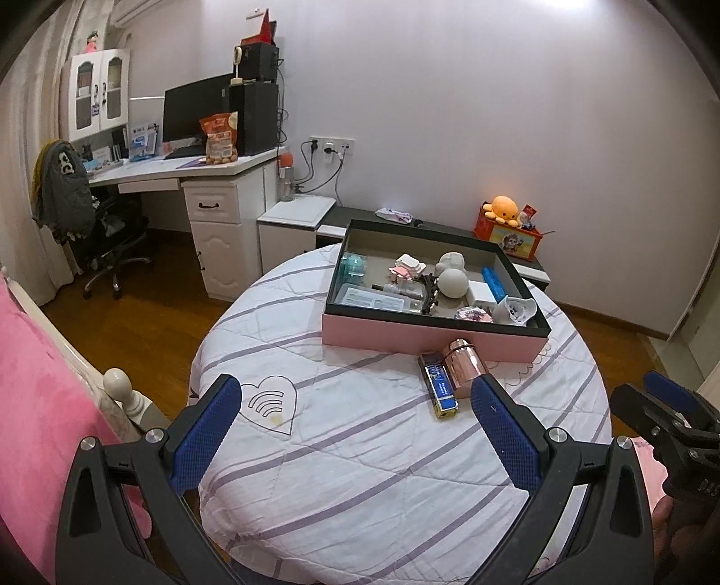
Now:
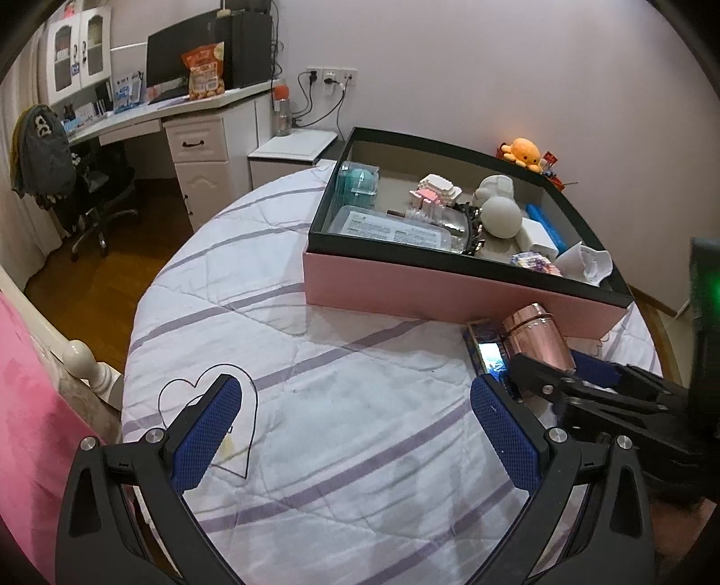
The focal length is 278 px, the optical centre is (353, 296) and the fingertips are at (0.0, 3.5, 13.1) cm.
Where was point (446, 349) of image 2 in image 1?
[407, 369]
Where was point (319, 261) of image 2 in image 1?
[331, 319]
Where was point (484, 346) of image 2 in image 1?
[429, 367]
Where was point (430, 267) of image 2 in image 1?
[397, 322]
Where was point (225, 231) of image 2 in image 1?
[264, 296]
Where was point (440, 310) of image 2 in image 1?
[403, 346]
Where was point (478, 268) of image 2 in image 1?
[428, 321]
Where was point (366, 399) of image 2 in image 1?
[359, 394]
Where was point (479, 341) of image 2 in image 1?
[426, 364]
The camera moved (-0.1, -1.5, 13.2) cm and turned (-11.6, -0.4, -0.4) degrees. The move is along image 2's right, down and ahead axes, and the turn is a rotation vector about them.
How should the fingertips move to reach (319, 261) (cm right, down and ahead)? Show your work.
Match in image 1: (331, 319)
Lens distortion: small
Without the rotation = (331, 319) rotated by (11.6, 0.4, 0.4) degrees = (333, 262)
Parallax in x = 333 − 319 = 14 px
Pixels from centre = 333 − 353 = -20 px
Depth = (focal length × move right − pixels from centre × move ahead) ÷ parallax = (278 × (-0.1) − (-20) × 13.2) ÷ 14 = (-27.8 − (-264)) ÷ 14 = 236.2 ÷ 14 = 16.9 cm
Right of the camera = (x − centre x) × depth ÷ focal length = (319 − 353) × 16.9 ÷ 278 = -2.1 cm
Down from the camera = (y − centre y) × depth ÷ focal length = (261 − 296) × 16.9 ÷ 278 = -2.1 cm
From the fingertips = (right, down, depth) − fingertips = (-2.1, -2.1, 16.9) − (0.0, 3.5, 13.1) = (-2.1, -5.6, 3.8) cm
If I closed now, would that point be between the fingertips? no
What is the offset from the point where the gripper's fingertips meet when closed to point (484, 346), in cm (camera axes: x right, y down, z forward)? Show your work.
Match in image 1: (429, 367)
Lens distortion: too large to triangulate
Estimated depth ≈ 16.8 cm
Right of the camera ≈ 8.7 cm
Down from the camera ≈ 3.3 cm
From the fingertips = (right, down, depth) − fingertips = (8.7, 3.3, 16.8) − (0.0, 3.5, 13.1) = (8.7, -0.2, 3.7) cm
If I closed now, would that point be between the fingertips? no
